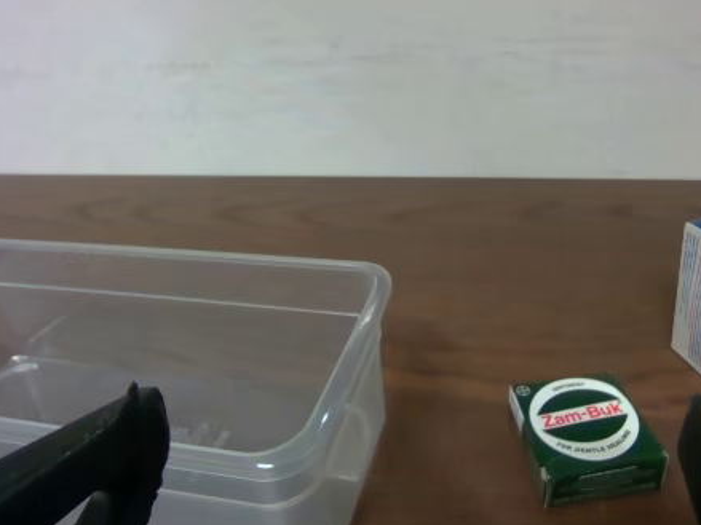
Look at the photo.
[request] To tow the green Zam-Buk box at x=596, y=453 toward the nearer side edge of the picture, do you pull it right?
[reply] yes
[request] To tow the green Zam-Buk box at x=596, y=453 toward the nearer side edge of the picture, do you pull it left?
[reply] no
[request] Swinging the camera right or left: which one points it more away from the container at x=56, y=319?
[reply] right
